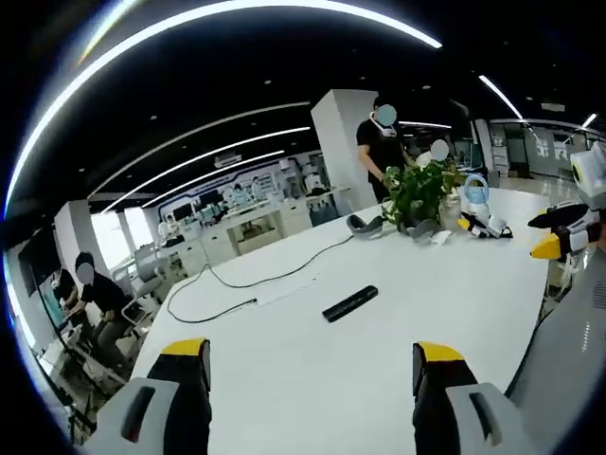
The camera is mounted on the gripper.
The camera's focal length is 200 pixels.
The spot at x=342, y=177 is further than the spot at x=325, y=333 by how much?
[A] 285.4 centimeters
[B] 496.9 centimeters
A
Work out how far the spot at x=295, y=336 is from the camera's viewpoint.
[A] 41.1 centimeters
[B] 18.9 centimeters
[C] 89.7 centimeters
A
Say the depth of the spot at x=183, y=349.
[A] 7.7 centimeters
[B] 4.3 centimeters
A
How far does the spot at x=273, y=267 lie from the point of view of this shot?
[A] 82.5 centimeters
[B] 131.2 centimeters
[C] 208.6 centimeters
A
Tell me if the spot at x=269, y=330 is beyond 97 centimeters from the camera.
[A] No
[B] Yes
A
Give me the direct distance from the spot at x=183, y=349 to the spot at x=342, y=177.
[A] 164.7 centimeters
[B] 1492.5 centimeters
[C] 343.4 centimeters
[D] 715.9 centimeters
C
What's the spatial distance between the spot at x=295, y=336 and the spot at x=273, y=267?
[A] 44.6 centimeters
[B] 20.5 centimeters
A
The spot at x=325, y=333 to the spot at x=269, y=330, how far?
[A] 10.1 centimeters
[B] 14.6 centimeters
B
